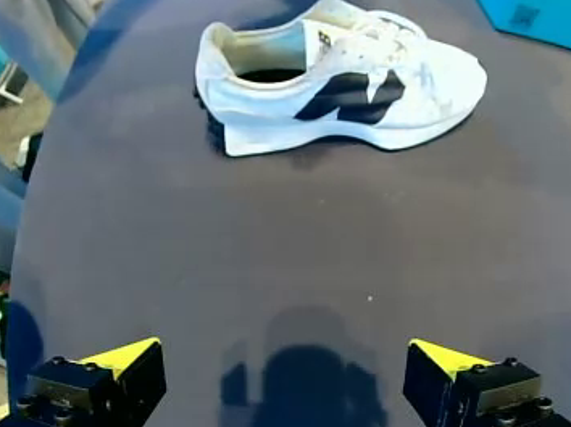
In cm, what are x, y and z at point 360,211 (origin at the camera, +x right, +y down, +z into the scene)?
(6.8, -0.2, 30.1)

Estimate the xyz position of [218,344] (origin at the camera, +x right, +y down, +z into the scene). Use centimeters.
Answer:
(-5.7, 11.1, 27.0)

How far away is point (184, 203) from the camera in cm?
31.6

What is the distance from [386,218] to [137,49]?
395 millimetres

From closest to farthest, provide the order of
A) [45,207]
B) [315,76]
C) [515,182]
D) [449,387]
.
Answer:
[449,387]
[315,76]
[515,182]
[45,207]

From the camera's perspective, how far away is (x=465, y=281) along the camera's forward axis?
271mm

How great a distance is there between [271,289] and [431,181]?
0.596ft

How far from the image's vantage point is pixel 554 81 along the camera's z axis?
0.346m

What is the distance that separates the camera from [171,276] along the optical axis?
0.960 ft

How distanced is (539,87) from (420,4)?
20.9 cm

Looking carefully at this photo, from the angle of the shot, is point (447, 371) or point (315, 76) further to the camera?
point (315, 76)

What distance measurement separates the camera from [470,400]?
0.063 meters

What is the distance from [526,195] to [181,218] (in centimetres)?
35.4

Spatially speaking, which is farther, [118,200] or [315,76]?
[118,200]

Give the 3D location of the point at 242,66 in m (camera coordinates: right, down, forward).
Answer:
(-0.040, -0.138, 0.296)

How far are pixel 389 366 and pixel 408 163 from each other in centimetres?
19.0

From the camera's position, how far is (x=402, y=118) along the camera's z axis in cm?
28.8

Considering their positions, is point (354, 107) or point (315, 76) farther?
point (354, 107)

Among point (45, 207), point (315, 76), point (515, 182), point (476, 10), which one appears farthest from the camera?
point (476, 10)

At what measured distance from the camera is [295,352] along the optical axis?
0.263 m

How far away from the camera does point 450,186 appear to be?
11.94 inches

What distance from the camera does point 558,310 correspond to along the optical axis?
0.820 ft

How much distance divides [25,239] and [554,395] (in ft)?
1.986
